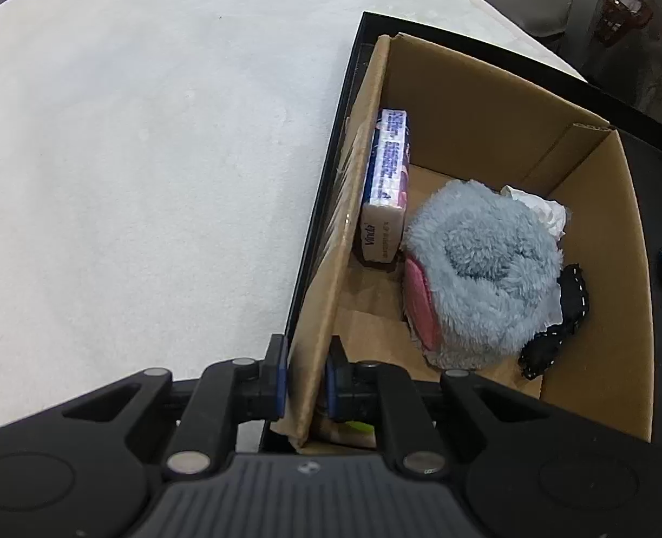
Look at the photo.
distance camera to the fluffy grey-blue plush at (480, 272) (cm)	17.7
the tissue pack at (385, 191) to the fluffy grey-blue plush at (480, 272) straight line (cm)	5.7
lens-to-cardboard box at (626, 234) distance (cm)	16.6
relative depth the tissue pack at (385, 191) wrt the spot at pixel (357, 475) (cm)	12.2
farther of the white bedcover at (106, 148) and the spot at pixel (249, 338)	white bedcover at (106, 148)
